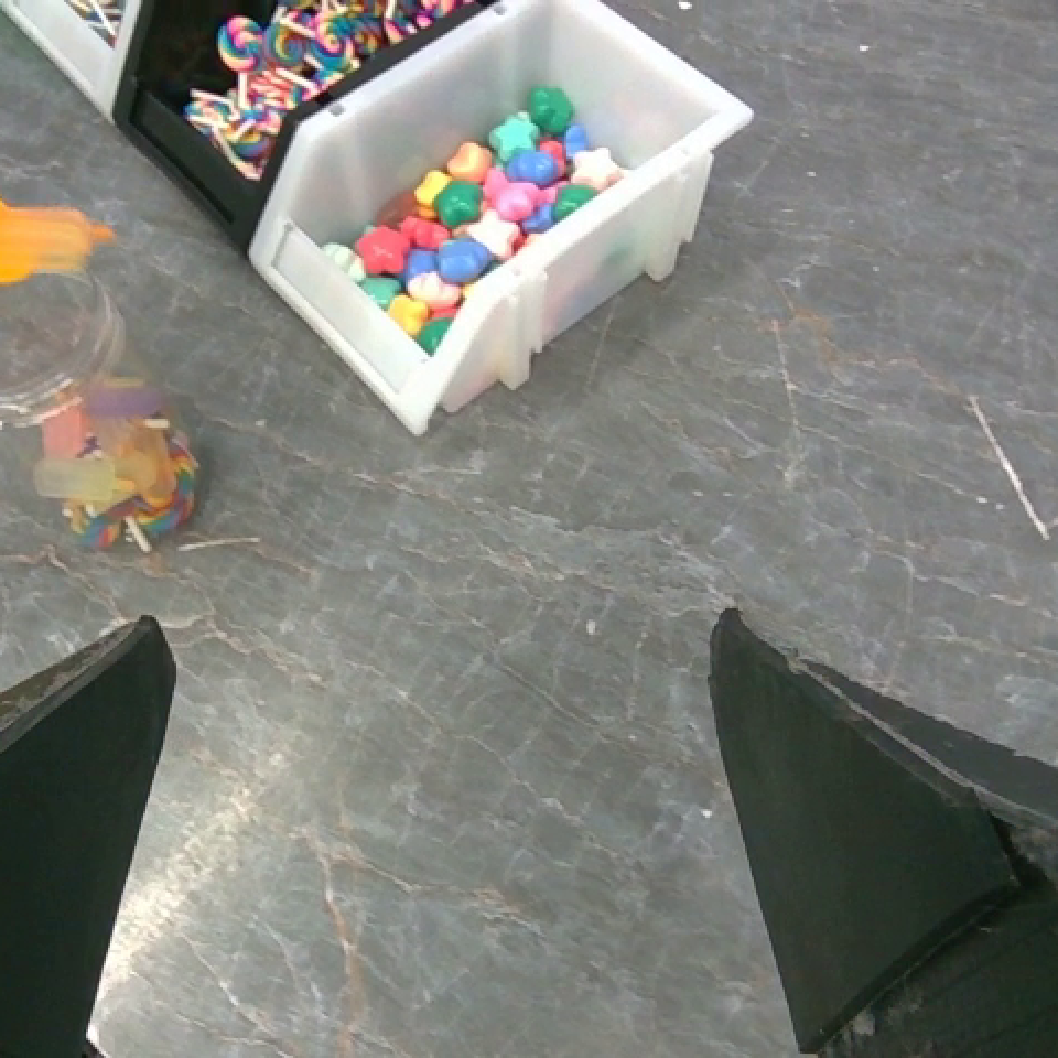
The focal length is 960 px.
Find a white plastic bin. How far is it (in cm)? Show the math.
Position in the image: (655, 111)
Opposite edges: (313, 326), (676, 57)
Apparent size = √((676 − 313)² + (326 − 57)²) = 452 px
Physical size ≈ 18.9 cm
Depth = focal length × physical size ÷ apparent size = 960 × 18.9 ÷ 452 = 40.1 cm
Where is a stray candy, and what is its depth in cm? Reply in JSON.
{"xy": [408, 309], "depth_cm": 41.6}
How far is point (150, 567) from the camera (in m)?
0.394
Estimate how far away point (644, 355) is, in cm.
42.5
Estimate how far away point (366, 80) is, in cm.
39.6
